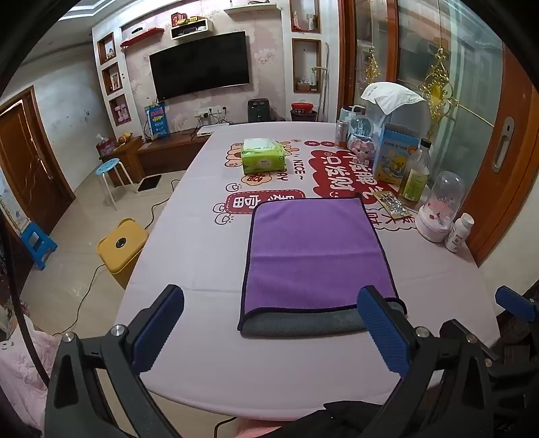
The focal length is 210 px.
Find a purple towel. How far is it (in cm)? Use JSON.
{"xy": [313, 253], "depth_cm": 42.0}
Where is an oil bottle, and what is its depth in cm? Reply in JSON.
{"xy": [416, 172], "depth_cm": 43.7}
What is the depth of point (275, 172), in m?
0.652
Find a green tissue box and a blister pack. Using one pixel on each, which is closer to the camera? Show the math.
Green tissue box: pixel (264, 157), depth ~ 61.5 cm
Blister pack: pixel (394, 204), depth ~ 51.2 cm
Depths: 51.2 < 61.5
Answer: blister pack
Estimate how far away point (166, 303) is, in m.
0.088
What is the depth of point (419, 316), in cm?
29.8
